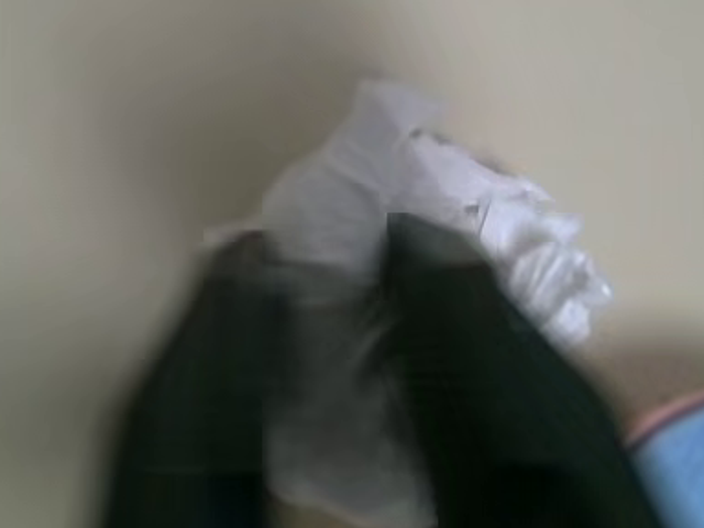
Question: Does the photo show a crumpled white paper wad? Yes or no?
Answer: Yes

